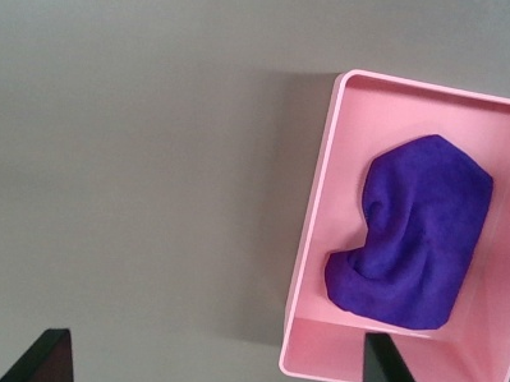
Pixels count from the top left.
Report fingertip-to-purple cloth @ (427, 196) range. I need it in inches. Looks like 17.5 inches.
